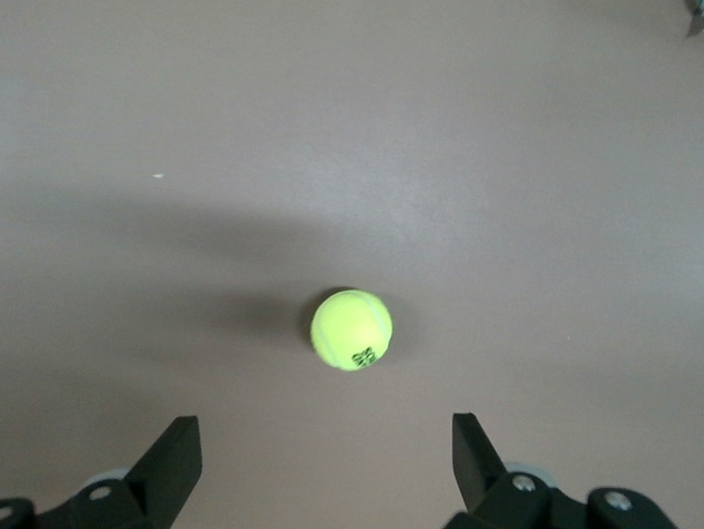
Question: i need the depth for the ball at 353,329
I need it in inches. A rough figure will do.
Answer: I'd say 14 in.

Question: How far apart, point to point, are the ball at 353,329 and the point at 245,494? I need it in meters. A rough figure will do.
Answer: ~0.20 m

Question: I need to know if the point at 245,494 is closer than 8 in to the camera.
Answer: no

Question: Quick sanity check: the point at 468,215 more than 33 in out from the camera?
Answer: no

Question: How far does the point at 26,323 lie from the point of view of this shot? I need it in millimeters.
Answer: It's about 371 mm away.

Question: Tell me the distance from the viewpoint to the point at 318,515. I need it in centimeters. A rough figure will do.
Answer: That's 42 cm.

